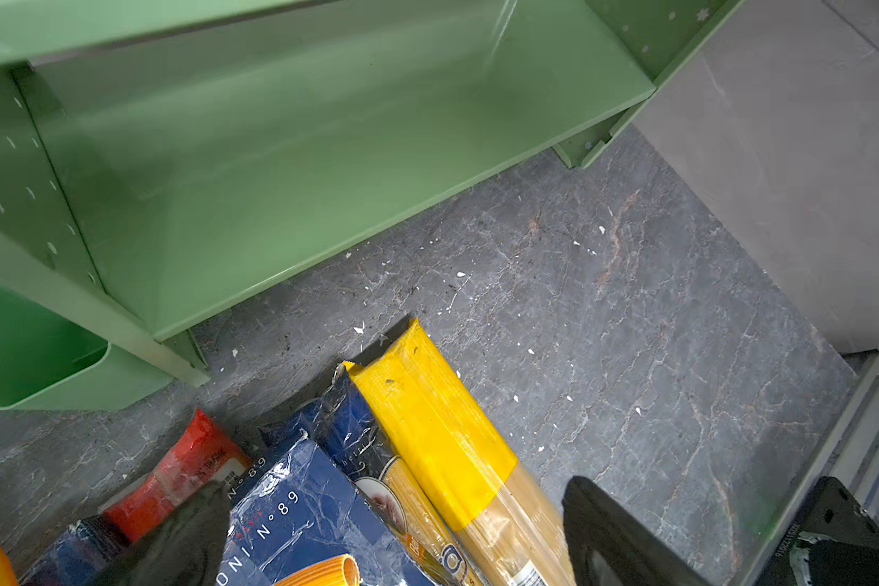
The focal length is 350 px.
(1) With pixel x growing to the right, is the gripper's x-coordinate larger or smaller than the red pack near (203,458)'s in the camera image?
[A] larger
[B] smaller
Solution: [A] larger
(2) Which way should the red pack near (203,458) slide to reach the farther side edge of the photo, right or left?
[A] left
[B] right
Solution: [B] right
